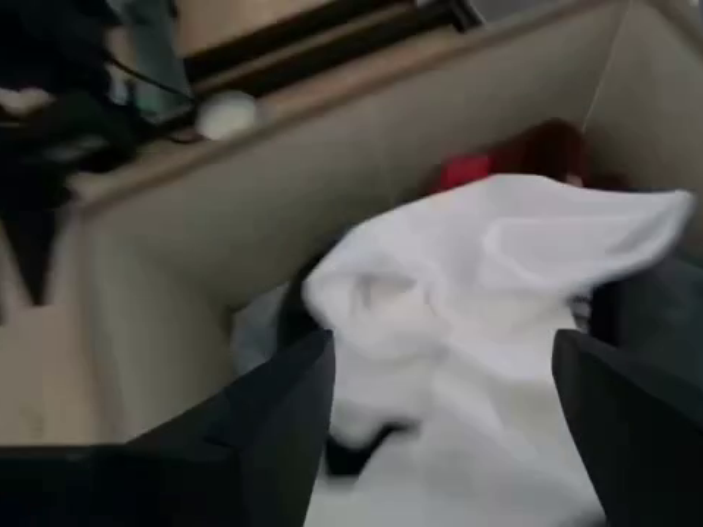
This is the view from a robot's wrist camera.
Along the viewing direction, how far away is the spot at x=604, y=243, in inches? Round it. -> roughly 9 in
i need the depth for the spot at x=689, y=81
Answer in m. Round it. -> roughly 0.21 m
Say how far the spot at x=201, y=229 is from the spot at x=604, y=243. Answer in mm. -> roughly 207 mm
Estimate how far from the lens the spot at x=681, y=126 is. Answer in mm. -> roughly 225 mm
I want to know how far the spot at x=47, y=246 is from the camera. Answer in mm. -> roughly 302 mm
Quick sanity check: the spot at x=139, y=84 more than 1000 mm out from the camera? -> no
